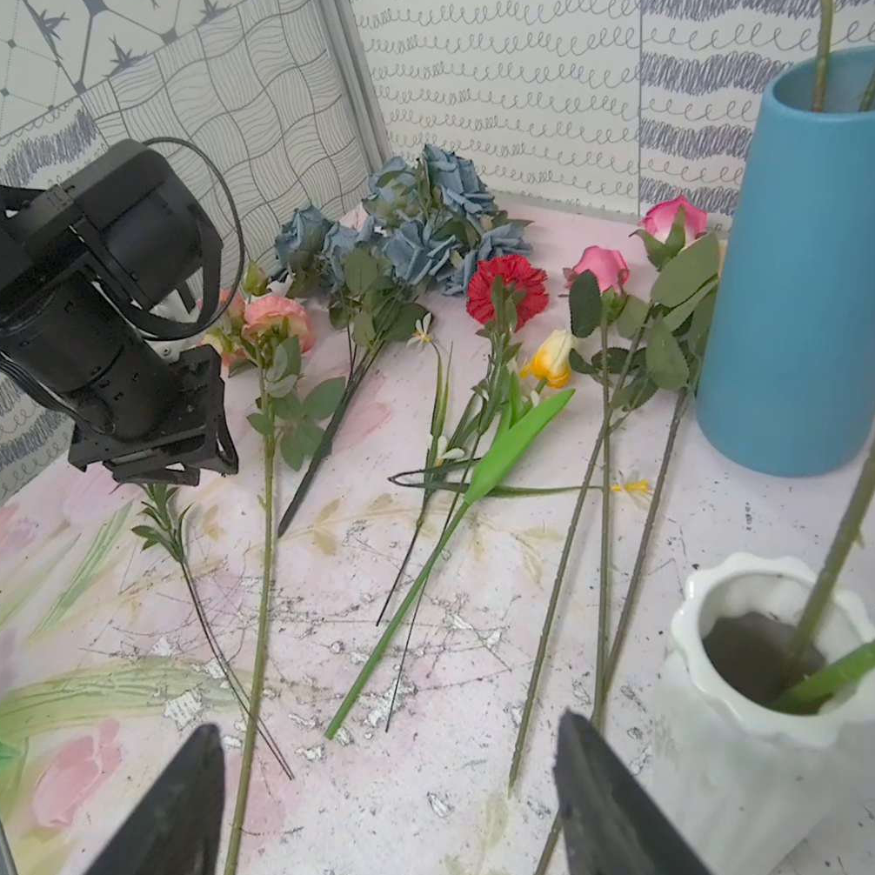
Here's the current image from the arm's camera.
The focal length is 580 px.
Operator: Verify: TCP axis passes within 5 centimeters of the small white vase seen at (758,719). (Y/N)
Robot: N
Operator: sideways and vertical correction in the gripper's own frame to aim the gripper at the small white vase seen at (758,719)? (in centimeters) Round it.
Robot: right: 10, down: 4
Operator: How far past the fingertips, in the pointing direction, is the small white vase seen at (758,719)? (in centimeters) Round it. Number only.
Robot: 4
